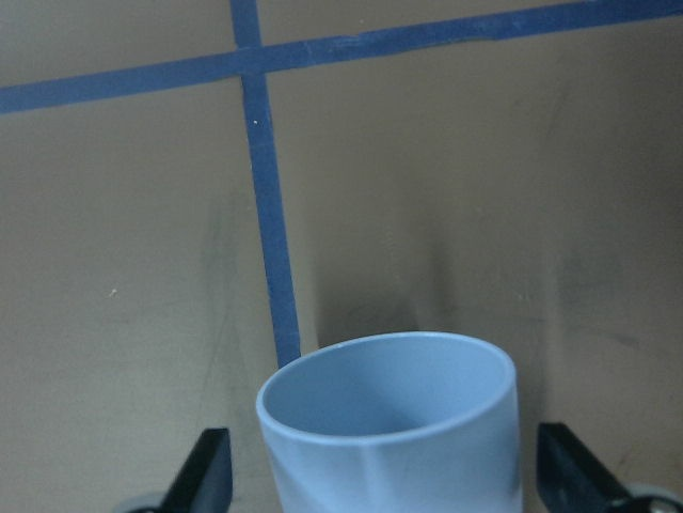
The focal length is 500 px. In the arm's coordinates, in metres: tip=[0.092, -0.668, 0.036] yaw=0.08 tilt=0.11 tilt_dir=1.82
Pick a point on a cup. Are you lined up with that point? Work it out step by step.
Cup: pixel (392, 422)
Going straight down, the gripper lands at: (380, 436)
Offset right in the picture ≈ 0.006 m
Offset up in the picture ≈ -0.002 m
Picture right, in the arm's axes = (cos(yaw), sin(yaw)) = (cos(0.08), sin(0.08)) = (0.997, 0.080)
Picture up, in the arm's axes = (-sin(yaw), cos(yaw)) = (-0.080, 0.997)
Move = offset right × picture right + offset up × picture up = 0.006 × (0.997, 0.080) + (-0.002) × (-0.080, 0.997) = (0.006, -0.002) m
New position = tip + move = (0.092, -0.668) + (0.006, -0.002) = (0.098, -0.670) m
Distance to move = √(0.006² + (-0.002)²) = 0.006 m
Lined up (within 0.02 m)? 0.006 < 0.02, so yes
